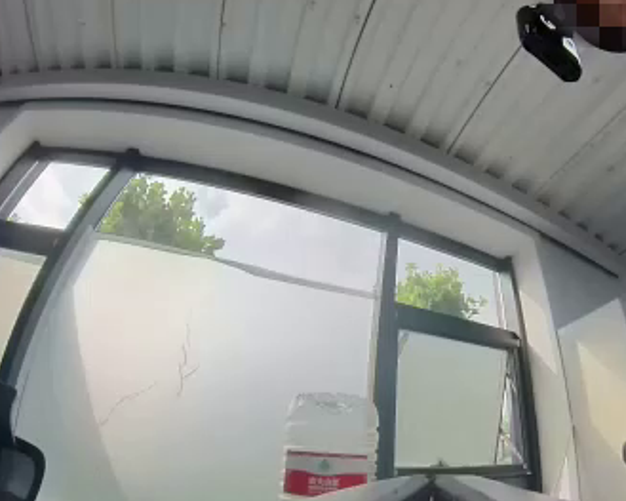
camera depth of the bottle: 22 in
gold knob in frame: no
